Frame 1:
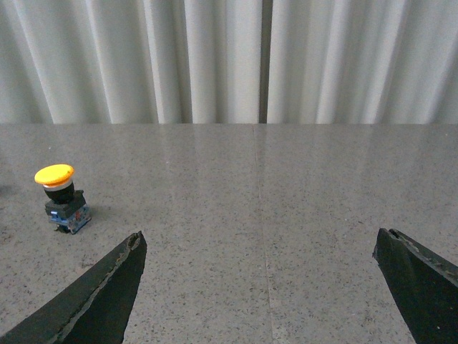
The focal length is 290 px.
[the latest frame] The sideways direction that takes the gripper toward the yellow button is left.
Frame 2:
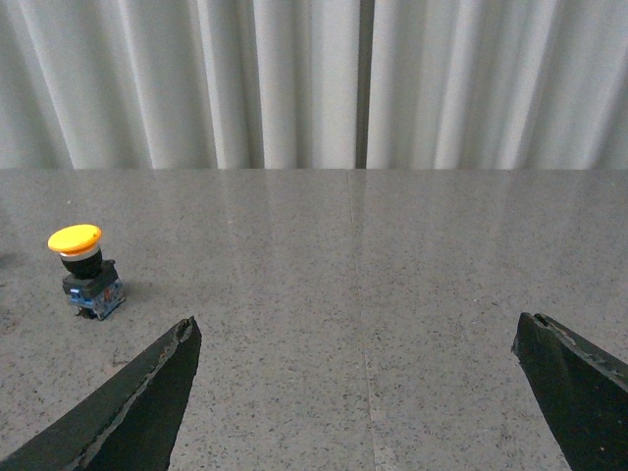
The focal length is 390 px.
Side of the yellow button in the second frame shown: left.
